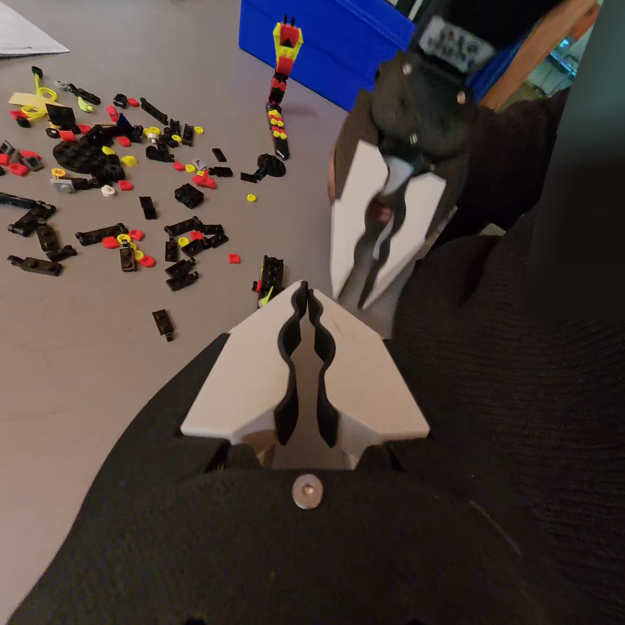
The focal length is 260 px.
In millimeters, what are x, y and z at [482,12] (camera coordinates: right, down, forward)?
(80, -140, 123)

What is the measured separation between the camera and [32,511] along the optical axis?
11.5 cm

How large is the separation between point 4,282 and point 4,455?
9.3 centimetres

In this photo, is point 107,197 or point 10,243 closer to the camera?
point 10,243

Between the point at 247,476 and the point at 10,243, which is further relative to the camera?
the point at 10,243

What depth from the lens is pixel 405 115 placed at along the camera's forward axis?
0.170 meters

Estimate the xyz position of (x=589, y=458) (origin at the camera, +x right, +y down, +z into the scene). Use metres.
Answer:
(0.141, 0.074, 0.134)

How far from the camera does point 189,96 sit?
0.954ft

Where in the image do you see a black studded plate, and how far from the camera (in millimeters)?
(273, 270), 211 millimeters

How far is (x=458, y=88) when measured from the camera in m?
0.173

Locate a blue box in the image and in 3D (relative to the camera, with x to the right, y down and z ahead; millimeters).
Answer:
[338,50], at (37, -373, 374)

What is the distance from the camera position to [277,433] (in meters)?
0.071

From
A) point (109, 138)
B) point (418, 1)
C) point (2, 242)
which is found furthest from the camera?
point (418, 1)

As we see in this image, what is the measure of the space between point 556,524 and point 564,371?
3.16 inches

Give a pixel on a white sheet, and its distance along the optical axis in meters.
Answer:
(23, 37), 0.233 meters

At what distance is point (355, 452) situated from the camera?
0.073 m

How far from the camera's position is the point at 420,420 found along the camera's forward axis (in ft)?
0.221

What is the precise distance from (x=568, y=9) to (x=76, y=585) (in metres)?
3.055

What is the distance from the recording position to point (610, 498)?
12.4 cm

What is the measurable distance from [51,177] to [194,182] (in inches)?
3.78

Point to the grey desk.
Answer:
(101, 372)
